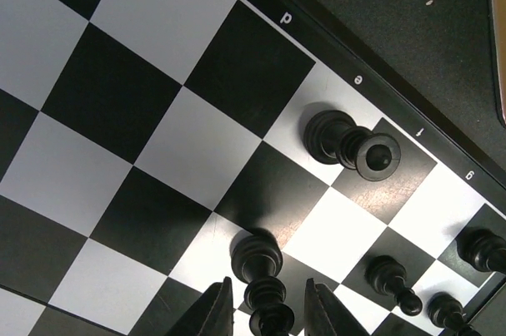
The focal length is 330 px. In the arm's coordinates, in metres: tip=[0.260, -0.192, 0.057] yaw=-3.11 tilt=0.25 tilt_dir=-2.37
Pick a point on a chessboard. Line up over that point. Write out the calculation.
Chessboard: at (158, 103)
Going straight down, the gripper lands at: (269, 299)
Gap right in the picture ≈ -0.031 m
Gap up in the picture ≈ 0.055 m
Picture right, in the arm's axes = (cos(yaw), sin(yaw)) = (cos(-3.11), sin(-3.11)) = (-1.000, -0.032)
Picture up, in the arm's axes = (-sin(yaw), cos(yaw)) = (0.032, -1.000)
Move = gap right × picture right + gap up × picture up = -0.031 × (-1.000, -0.032) + 0.055 × (0.032, -1.000) = (0.033, -0.054) m
Target = tip + move = (0.260, -0.192) + (0.033, -0.054) = (0.293, -0.246) m
Length of the move = √(0.033² + (-0.054)²) = 0.063 m
Lined up to begin with (within 0.02 m)? 0.063 ≥ 0.02, so no
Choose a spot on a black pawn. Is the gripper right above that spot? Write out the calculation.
Black pawn: at (384, 274)
Going straight down, the gripper lands at: (269, 299)
Gap right in the picture ≈ 0.053 m
Gap up in the picture ≈ -0.013 m, after correcting for the viewing angle (in raw pixels, the point is above the landing spot)
Picture right, in the arm's axes = (cos(yaw), sin(yaw)) = (cos(-3.11), sin(-3.11)) = (-1.000, -0.032)
Picture up, in the arm's axes = (-sin(yaw), cos(yaw)) = (0.032, -1.000)
Move = gap right × picture right + gap up × picture up = 0.053 × (-1.000, -0.032) + (-0.013) × (0.032, -1.000) = (-0.053, 0.011) m
Target = tip + move = (0.260, -0.192) + (-0.053, 0.011) = (0.207, -0.181) m
Length of the move = √((-0.053)² + 0.011²) = 0.054 m
Lined up (within 0.02 m)? 0.054 ≥ 0.02, so no
